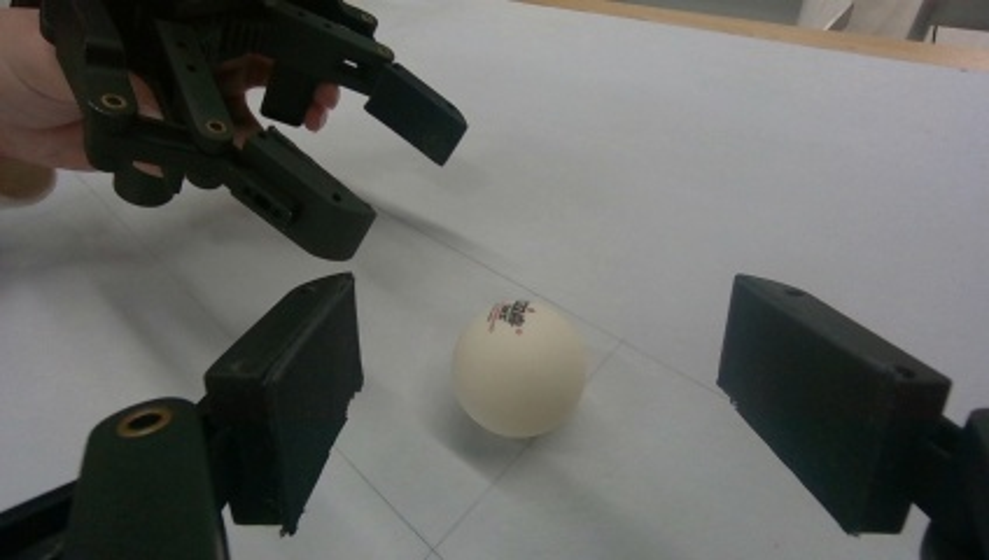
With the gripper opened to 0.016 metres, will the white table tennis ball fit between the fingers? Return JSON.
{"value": false}
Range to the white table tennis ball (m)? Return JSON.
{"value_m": 0.133}
